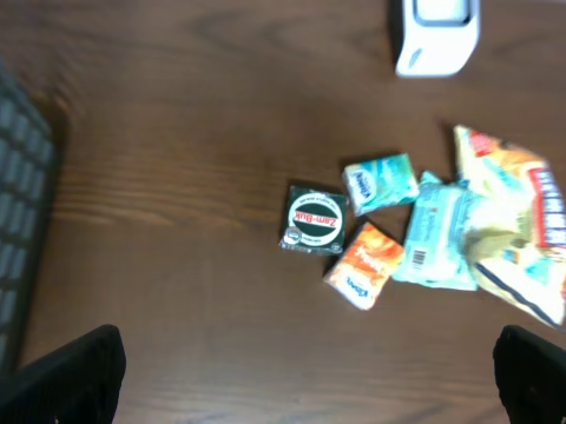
Is the teal packet at column 380, row 180 inside 0.1 metres of the manipulator's finger tips?
Answer: No.
